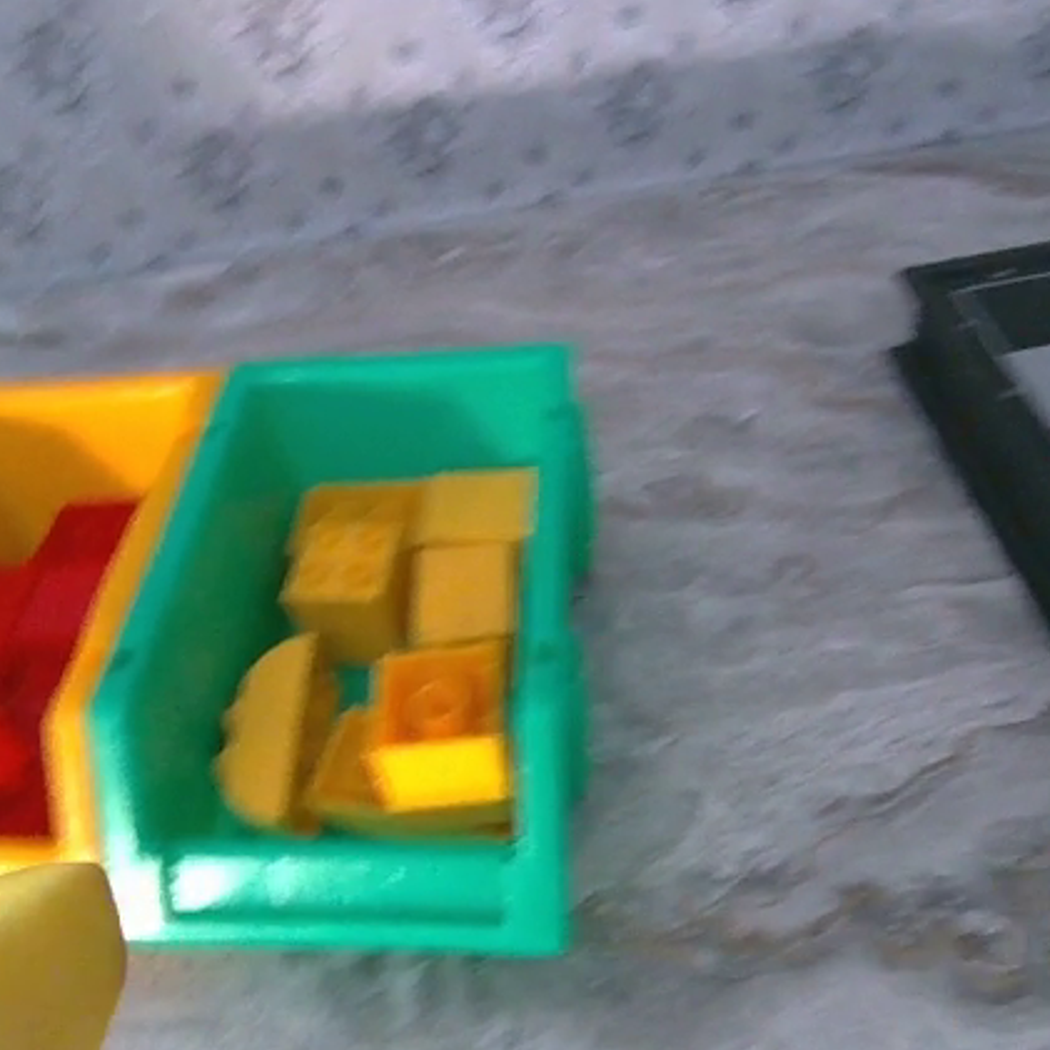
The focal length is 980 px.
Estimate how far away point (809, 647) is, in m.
0.328
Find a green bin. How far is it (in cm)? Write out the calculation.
Position in the image: (198, 879)
Opposite edges: (117, 640), (578, 651)
Span in pixels = √((578 − 117)² + (651 − 640)²) = 461 px
Physical span ≈ 12.4 cm
Depth = focal length × physical span ÷ span in pixels = 980 × 12.4 ÷ 461 = 26.4 cm
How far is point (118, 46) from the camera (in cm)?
47.6
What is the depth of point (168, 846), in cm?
25.4
